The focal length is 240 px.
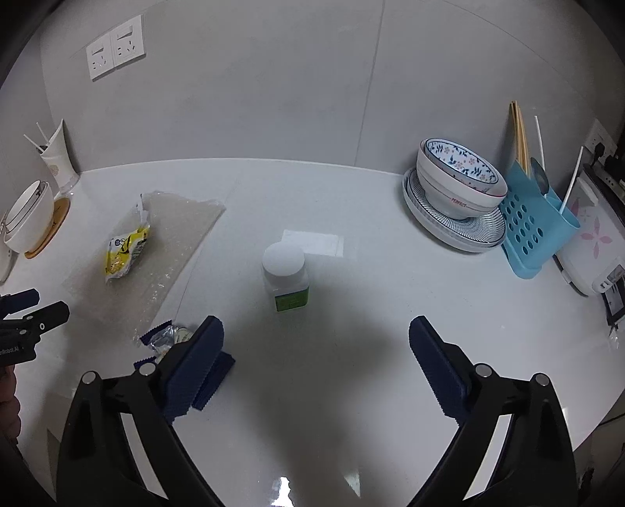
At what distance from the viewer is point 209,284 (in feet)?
0.812

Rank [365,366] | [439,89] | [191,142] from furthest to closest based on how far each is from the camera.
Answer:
1. [191,142]
2. [439,89]
3. [365,366]

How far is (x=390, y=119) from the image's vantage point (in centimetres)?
32.3

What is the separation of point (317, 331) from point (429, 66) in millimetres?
383

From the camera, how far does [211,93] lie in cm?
29.5

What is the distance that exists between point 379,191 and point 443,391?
33.9 cm

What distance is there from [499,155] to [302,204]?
0.382 meters

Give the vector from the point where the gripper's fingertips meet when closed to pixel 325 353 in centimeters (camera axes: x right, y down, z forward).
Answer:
(0.6, 5.8, 8.5)

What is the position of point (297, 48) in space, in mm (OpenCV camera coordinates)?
(-29, -286, 242)

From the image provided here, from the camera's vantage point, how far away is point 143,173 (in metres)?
0.373

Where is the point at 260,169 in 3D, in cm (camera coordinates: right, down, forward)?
(-9.7, -14.2, 38.2)

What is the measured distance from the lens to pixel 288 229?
11.95 inches

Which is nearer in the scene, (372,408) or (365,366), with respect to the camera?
(372,408)

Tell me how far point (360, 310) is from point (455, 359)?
0.568ft

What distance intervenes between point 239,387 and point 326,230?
212mm

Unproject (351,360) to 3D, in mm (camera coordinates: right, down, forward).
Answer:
(32, 101, 211)

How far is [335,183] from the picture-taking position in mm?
371

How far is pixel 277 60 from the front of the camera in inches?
10.15

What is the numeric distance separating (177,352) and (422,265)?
0.282 meters

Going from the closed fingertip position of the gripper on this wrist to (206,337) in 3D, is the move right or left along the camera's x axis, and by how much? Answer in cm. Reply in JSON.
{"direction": "left", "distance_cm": 4.8}

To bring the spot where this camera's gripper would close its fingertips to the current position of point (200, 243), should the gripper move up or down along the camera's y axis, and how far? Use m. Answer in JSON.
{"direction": "up", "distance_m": 0.049}

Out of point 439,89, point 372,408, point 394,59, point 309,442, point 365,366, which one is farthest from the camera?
point 439,89

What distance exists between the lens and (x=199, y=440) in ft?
0.484

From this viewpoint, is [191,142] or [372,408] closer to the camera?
[372,408]

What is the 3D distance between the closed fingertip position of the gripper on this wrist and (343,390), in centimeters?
11.0

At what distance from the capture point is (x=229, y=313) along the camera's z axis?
23.0cm
